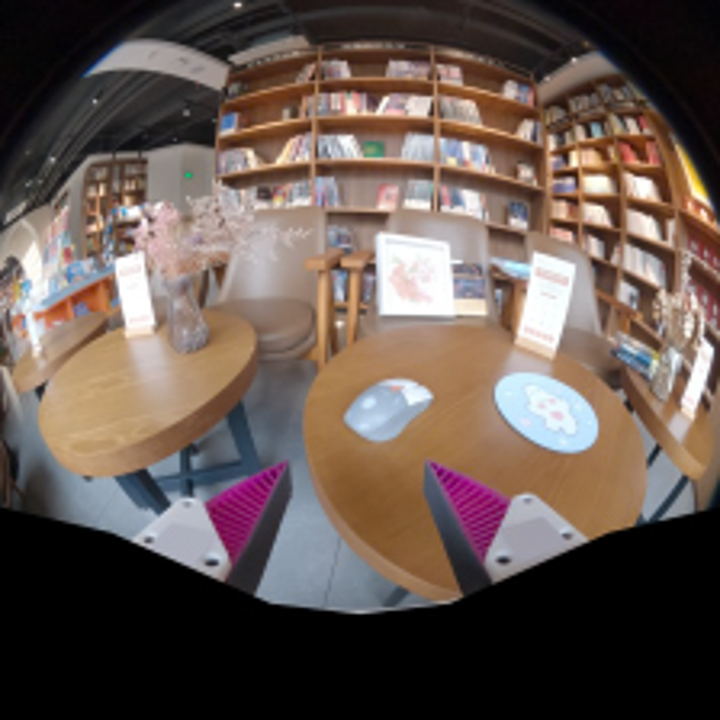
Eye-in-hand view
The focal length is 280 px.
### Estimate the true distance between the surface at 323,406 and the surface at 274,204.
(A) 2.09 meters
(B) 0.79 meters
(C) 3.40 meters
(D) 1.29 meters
(A)

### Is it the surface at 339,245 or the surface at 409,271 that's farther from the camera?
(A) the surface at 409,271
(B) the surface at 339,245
(B)

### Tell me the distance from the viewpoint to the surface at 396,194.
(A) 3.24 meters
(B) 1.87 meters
(B)

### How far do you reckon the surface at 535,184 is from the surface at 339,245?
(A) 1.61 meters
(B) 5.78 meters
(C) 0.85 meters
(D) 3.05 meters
(A)

